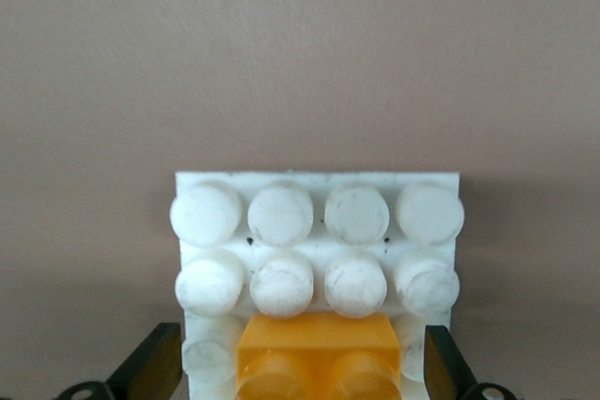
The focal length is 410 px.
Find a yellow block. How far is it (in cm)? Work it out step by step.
Location: (319, 371)
Edge pixels: (237, 371), (400, 371)
Size in pixels = 400 - 237 = 163 px
True size ≈ 6.2 cm
Depth = focal length * true size / size in pixels = 410 * 6.2 / 163 = 15.6 cm
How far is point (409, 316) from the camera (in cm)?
18.9
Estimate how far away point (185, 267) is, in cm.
17.5
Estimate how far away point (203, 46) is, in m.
0.18
